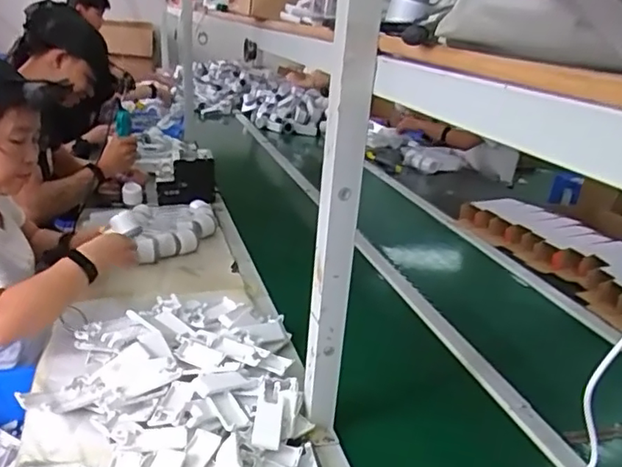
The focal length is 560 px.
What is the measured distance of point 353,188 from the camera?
720 millimetres

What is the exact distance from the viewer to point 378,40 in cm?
64.1

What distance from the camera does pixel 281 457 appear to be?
73.1 centimetres

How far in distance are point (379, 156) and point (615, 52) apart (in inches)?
78.91

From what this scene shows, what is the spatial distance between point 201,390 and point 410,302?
1.908ft

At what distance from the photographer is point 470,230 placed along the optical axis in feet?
5.766

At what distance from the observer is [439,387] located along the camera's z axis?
3.389 feet

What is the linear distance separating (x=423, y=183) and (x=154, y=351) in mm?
1545

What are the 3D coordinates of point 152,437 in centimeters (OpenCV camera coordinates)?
(-22.1, 28.5, 73.8)

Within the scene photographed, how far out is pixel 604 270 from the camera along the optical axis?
138.5 cm

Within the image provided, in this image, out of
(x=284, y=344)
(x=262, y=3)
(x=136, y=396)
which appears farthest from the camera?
(x=262, y=3)

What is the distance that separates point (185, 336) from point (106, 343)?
0.135 meters

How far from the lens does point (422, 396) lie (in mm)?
1018

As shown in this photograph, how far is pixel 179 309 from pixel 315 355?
358 mm

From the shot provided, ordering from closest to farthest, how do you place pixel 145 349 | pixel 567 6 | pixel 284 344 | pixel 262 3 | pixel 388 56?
pixel 567 6 → pixel 388 56 → pixel 145 349 → pixel 284 344 → pixel 262 3

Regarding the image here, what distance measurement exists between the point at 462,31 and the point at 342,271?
0.325 m

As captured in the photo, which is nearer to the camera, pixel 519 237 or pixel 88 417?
pixel 88 417

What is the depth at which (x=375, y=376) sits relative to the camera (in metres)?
1.082

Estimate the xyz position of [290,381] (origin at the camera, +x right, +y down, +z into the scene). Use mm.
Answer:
(-33, 232, 854)

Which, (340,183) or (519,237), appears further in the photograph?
(519,237)

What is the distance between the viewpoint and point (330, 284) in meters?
0.752

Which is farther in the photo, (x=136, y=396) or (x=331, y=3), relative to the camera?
(x=331, y=3)

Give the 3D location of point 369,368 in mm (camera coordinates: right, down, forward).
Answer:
(113, 273, 1106)
